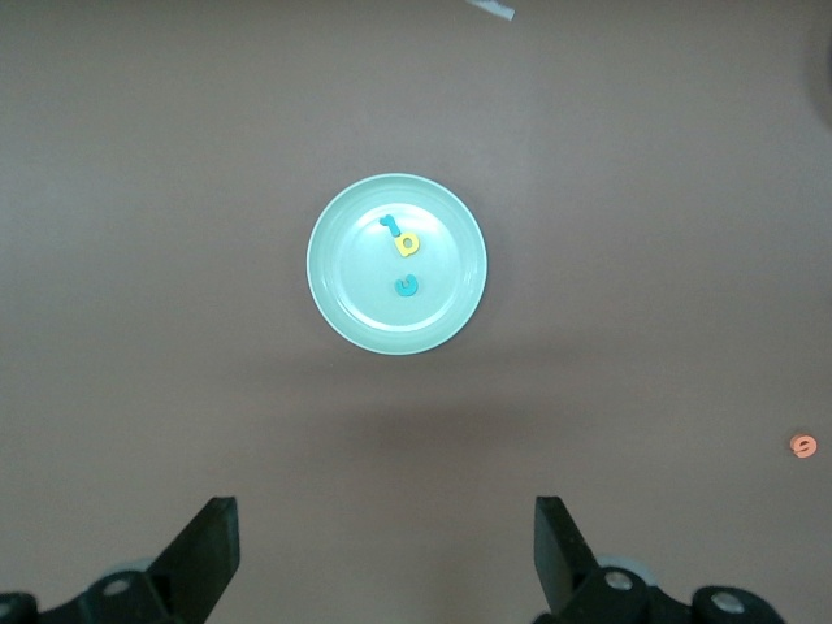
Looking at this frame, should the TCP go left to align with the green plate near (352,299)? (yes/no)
Yes.

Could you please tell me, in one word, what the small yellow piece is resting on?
Plate

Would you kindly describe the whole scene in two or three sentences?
A round, pale turquoise plate sits on a plain grey-brown surface, holding two small blue pieces and one yellow piece shaped like letters or numbers. A small orange piece lies by itself on the right side of the surface. Two dark gripper fingers reach in from the bottom corners, and a bit of pale tape or paper shows at the top edge.

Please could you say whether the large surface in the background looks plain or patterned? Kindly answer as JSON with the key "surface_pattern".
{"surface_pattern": "plain"}

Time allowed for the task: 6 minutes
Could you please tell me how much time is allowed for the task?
6 minutes

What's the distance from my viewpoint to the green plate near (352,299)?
I'd say 57.5 cm.

